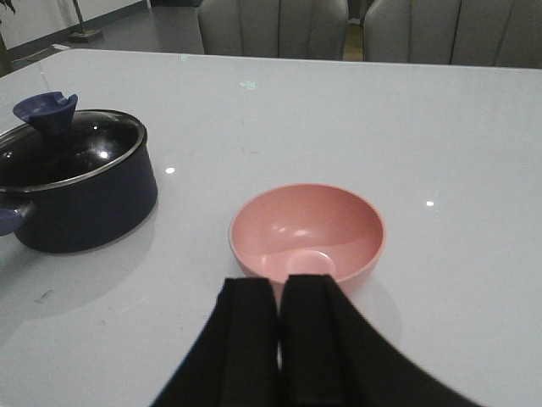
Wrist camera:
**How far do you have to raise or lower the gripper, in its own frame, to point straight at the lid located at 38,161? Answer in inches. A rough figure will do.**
2 in down

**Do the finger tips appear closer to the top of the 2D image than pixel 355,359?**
Yes

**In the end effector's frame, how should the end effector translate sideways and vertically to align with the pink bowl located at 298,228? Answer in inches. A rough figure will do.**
1 in right / 4 in down

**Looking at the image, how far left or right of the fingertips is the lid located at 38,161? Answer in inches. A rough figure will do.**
9 in left

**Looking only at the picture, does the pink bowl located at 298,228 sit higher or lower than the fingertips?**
Higher

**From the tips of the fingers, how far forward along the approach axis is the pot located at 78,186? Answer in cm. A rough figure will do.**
27 cm

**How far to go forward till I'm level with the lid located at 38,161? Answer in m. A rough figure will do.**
0.30 m

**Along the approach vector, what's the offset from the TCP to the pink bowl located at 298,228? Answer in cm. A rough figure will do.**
28 cm

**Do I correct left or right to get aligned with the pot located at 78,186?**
Left

